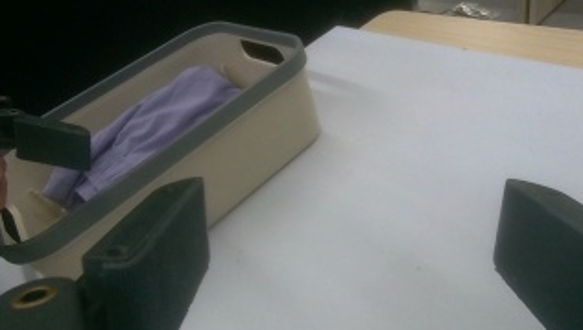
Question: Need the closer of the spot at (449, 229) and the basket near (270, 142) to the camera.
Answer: the spot at (449, 229)

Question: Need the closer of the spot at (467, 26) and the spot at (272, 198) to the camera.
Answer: the spot at (272, 198)

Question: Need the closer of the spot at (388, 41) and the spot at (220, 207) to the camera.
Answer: the spot at (220, 207)

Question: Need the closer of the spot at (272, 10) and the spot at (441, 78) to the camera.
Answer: the spot at (441, 78)

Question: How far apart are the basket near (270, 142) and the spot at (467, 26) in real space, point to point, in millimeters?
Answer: 317 mm

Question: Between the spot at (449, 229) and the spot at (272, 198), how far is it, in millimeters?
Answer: 146 mm

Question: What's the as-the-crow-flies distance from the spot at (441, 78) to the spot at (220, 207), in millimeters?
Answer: 244 mm

